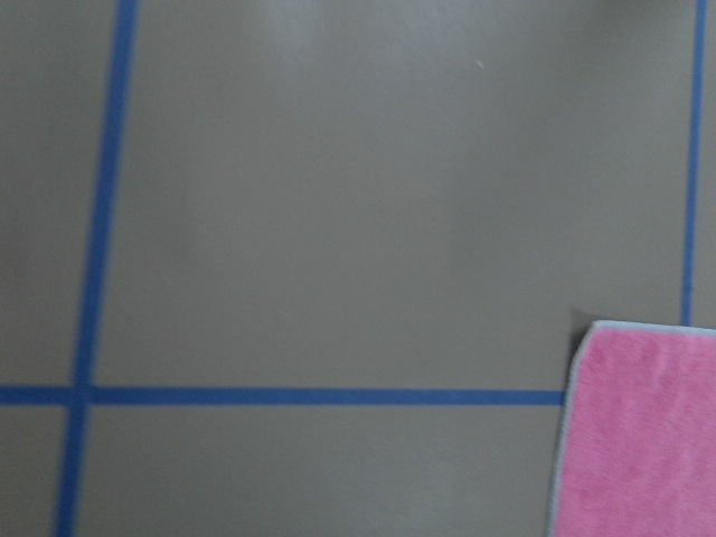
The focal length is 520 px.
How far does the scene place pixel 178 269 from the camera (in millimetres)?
274

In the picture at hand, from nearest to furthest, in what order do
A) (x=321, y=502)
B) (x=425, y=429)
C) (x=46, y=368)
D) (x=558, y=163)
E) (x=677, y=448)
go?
(x=46, y=368) < (x=321, y=502) < (x=425, y=429) < (x=558, y=163) < (x=677, y=448)

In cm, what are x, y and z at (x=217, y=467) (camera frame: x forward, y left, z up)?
(28.2, 7.6, -10.7)

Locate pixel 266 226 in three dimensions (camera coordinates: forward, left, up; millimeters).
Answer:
(289, 51, 25)

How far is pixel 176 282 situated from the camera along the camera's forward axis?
0.274 m

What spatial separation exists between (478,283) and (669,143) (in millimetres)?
191

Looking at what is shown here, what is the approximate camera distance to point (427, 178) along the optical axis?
1.050 ft

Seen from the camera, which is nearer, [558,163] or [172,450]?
[172,450]

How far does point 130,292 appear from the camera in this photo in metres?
0.267

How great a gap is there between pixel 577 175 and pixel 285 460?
0.266m

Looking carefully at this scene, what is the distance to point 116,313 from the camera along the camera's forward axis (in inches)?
10.43

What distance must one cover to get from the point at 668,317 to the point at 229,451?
12.67 inches

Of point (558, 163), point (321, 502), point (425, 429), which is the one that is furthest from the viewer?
point (558, 163)

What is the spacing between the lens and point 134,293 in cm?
26.8

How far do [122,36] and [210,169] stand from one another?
0.078 m

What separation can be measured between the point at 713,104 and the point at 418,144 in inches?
9.96

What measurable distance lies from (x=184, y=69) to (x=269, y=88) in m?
0.045

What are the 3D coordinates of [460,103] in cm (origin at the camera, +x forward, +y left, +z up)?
(32.6, -6.4, 10.5)

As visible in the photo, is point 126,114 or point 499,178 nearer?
point 126,114

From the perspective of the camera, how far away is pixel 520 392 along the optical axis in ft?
1.123

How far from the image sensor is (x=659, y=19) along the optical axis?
0.378m

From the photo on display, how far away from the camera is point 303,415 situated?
0.296 metres

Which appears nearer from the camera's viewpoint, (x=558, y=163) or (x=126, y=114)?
(x=126, y=114)
